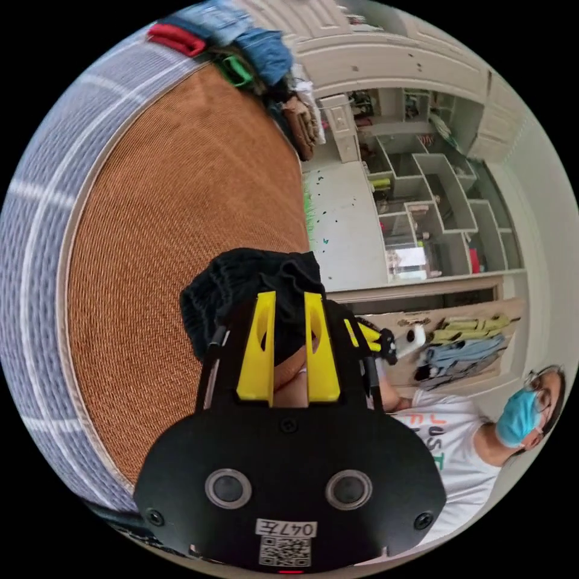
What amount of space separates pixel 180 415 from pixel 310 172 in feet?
8.08

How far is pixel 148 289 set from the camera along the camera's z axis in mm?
163

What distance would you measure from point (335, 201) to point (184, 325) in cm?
200.6

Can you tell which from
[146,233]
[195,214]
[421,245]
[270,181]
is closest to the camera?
[146,233]

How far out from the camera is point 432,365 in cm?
120.4

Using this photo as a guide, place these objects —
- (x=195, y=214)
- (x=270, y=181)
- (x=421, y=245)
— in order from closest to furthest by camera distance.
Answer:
(x=195, y=214) < (x=270, y=181) < (x=421, y=245)

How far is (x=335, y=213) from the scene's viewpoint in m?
1.74

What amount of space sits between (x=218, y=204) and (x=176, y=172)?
10.6 centimetres

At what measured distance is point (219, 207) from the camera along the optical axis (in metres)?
0.29

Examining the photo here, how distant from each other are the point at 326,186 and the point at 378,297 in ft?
4.72

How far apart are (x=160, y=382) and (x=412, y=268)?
2.09 metres

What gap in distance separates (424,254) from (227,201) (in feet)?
6.63

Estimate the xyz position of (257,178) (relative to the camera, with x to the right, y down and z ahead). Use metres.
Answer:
(-0.095, -0.334, 0.416)

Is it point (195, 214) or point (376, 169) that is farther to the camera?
point (376, 169)

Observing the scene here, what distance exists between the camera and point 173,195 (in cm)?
19.2

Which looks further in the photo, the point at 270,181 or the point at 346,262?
the point at 346,262

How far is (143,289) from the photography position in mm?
157

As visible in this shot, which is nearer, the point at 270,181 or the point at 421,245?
the point at 270,181

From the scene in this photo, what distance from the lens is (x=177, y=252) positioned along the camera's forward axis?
20.7 cm

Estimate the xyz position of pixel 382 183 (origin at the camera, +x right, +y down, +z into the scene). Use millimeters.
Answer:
(1108, -1334, 1615)

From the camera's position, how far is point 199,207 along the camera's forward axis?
0.797 ft

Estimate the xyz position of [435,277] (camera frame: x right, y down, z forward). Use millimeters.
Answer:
(1595, -177, 1455)

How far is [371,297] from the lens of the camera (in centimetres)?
170.5
